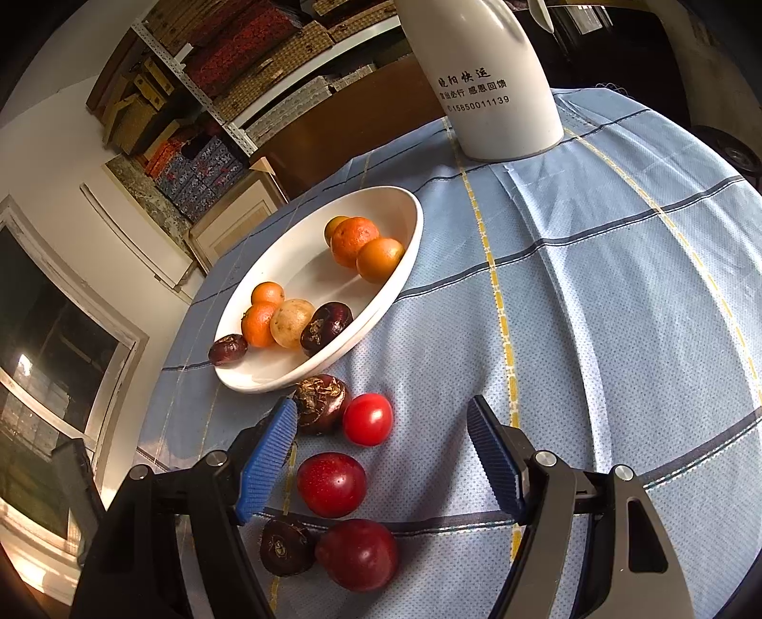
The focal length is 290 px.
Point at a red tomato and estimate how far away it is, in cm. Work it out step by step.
Location: (367, 419)
Edges: (342, 419), (393, 419)
Span in pixels = 393 - 342 = 51 px
Physical span ≈ 2.9 cm
Distance from the camera = focal length × physical span / span in pixels = 290 × 2.9 / 51 = 16.5 cm
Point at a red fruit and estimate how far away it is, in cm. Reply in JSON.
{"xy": [332, 484], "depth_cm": 13.3}
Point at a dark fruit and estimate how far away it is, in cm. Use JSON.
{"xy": [317, 403], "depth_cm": 18.0}
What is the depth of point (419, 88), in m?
0.786
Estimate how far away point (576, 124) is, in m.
0.248
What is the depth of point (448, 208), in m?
0.274
